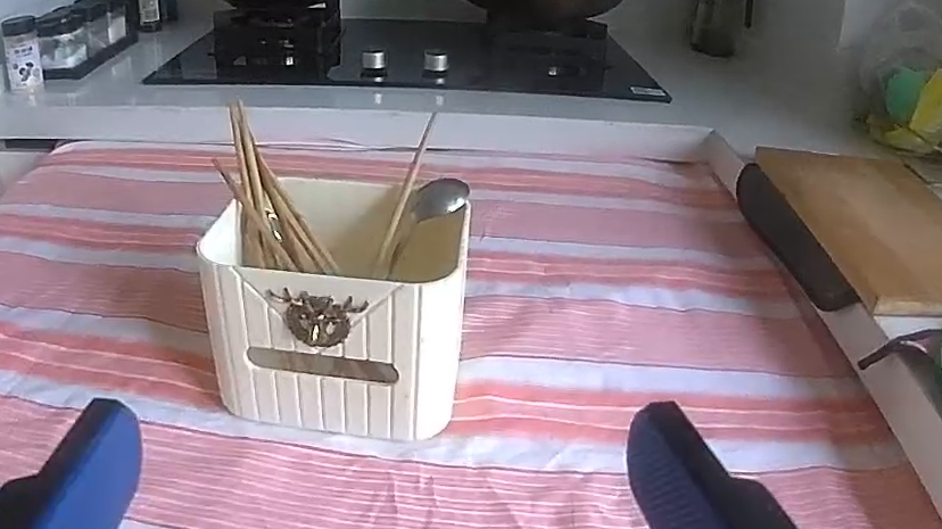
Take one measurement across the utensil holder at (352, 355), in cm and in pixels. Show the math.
True size: about 15.4 cm
Opposite edges: (204, 296), (461, 318)
Apparent size = sqrt((461 - 204)^2 + (318 - 296)^2) = 258 px
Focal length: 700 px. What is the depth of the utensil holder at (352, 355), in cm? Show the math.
Depth = focal length * true size / apparent size = 700 * 15.4 / 258 = 41.8 cm
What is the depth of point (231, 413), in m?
0.45
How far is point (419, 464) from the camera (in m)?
0.42
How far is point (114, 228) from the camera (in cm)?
68.3
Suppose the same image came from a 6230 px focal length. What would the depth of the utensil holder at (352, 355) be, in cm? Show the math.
Depth = focal length * true size / apparent size = 6230 * 15.4 / 258 = 371.9 cm
